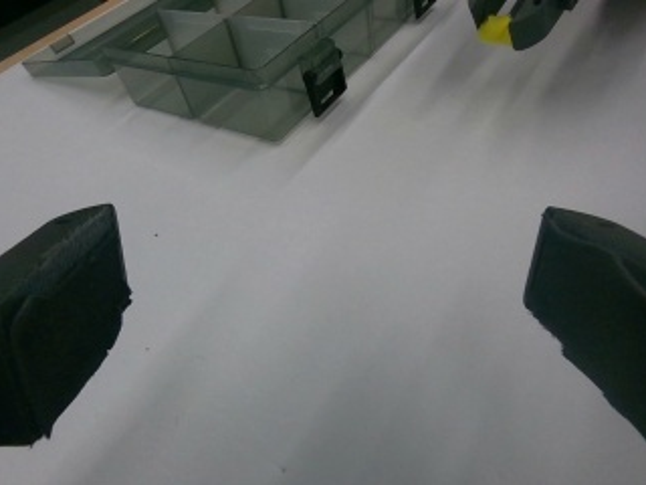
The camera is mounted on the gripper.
1. Along the viewing direction, how far away is the spot at pixel (x=148, y=229)?
1: 20cm
2: 29cm
3: 14cm
4: 43cm
1
2. How far is the spot at pixel (x=255, y=340) from where the picture was taken?
1: 27cm
2: 9cm
3: 5cm
4: 15cm
4
3. Could you tell me how far apart the spot at pixel (x=255, y=340) and the spot at pixel (x=198, y=27) really are?
1: 20cm
2: 13cm
1
4. Can you tell me whether the spot at pixel (x=21, y=372) or the spot at pixel (x=315, y=225) is closer to the camera?
1: the spot at pixel (x=21, y=372)
2: the spot at pixel (x=315, y=225)
1
